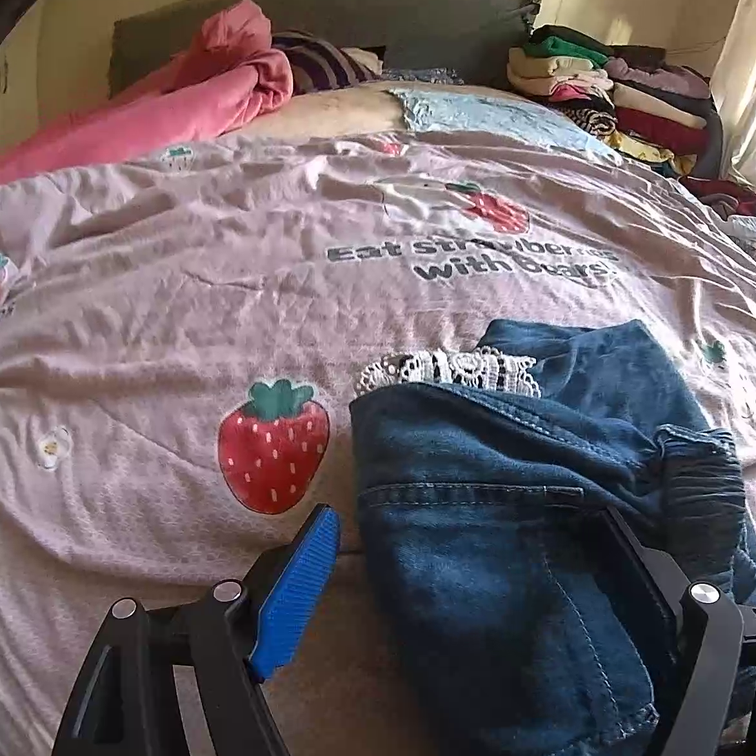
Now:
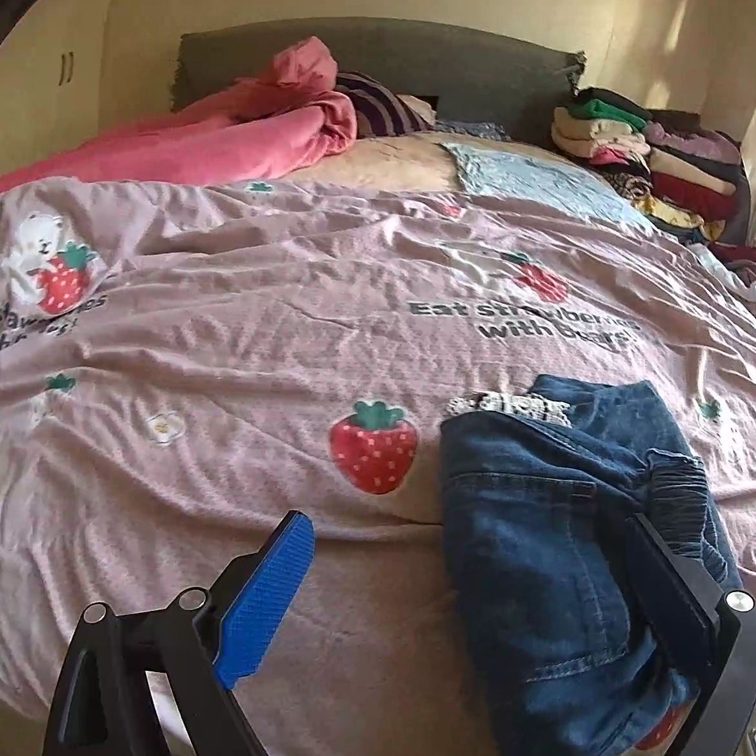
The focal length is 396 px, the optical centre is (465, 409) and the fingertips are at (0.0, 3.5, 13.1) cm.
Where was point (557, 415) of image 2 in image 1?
[520, 377]
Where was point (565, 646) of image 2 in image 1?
[558, 733]
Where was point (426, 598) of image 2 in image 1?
[350, 659]
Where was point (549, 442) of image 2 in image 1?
[509, 426]
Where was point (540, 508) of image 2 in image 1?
[502, 531]
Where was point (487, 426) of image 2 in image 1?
[413, 406]
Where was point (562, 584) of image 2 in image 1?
[545, 643]
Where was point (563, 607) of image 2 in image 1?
[550, 678]
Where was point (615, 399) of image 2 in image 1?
[599, 347]
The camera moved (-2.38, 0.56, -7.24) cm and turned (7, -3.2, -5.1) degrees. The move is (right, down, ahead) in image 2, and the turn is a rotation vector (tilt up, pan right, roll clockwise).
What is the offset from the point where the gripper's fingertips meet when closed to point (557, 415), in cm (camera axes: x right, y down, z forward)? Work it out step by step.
Same point in image 1: (520, 377)
Lens distortion: small
With the camera's turn undone = (520, 377) rotated by (-7, 3.2, 5.1) degrees = (543, 431)
Shift in y = 431 - 415 = 16 px
Pixels from centre = 431 - 409 = 22 px
Depth = (focal length × move down - pixels from centre × move ahead) / shift = (396 × 0.56 - 22 × (-7.24)) / 16 = (221.76 - (-159.28)) / 16 = 381.04 / 16 = 23.8 cm
Right of the camera ≈ 5.7 cm
Down from the camera ≈ 0.4 cm
Offset = (right, down, depth) - fingertips = (5.7, 0.4, 23.8) - (0.0, 3.5, 13.1) = (5.7, -3.1, 10.7) cm
Is that point where the fingertips would close? no
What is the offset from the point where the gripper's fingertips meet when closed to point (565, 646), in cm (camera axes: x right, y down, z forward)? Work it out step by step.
Same point in image 1: (558, 733)
Lens distortion: too large to triangulate
Depth by eye ≈ 14.3 cm
Right of the camera ≈ 4.3 cm
Down from the camera ≈ 10.0 cm
Offset = (right, down, depth) - fingertips = (4.3, 10.0, 14.3) - (0.0, 3.5, 13.1) = (4.3, 6.5, 1.2) cm
Is that point where the fingertips would close? no
